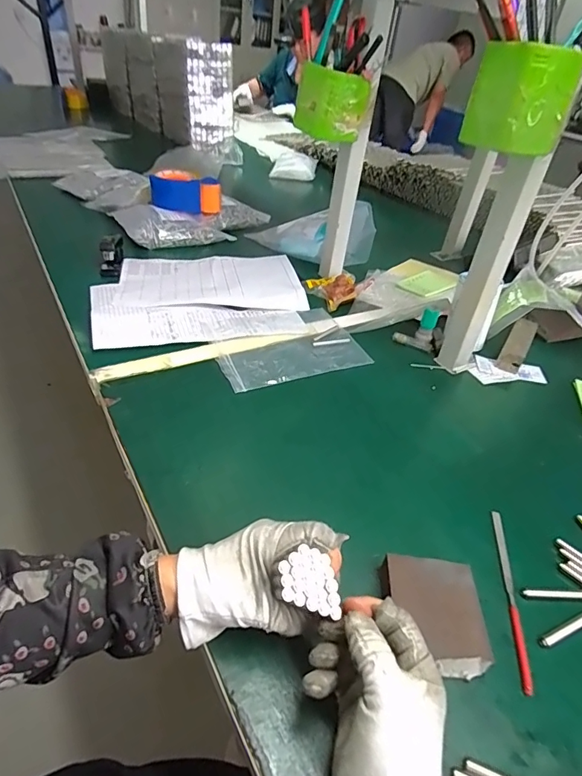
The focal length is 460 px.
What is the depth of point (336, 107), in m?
0.599
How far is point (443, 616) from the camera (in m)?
0.339
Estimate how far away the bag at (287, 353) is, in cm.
63.9
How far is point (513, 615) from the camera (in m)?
0.384
